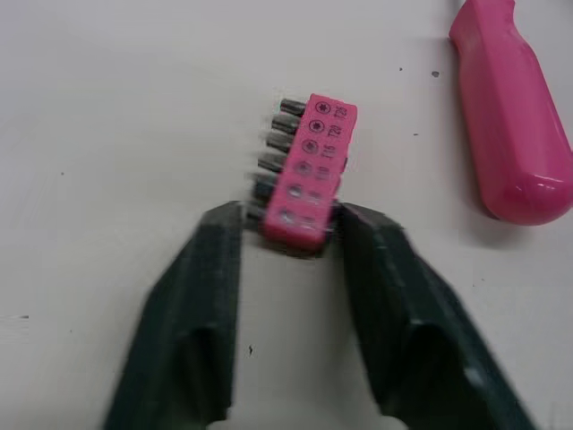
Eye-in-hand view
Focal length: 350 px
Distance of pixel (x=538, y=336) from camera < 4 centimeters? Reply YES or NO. NO
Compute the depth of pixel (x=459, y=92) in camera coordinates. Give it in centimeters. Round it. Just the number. 13
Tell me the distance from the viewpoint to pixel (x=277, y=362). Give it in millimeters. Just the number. 83
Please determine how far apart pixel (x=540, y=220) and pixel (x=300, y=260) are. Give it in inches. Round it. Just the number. 3
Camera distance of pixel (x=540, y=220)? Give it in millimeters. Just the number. 96
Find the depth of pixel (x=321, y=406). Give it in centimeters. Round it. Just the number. 8
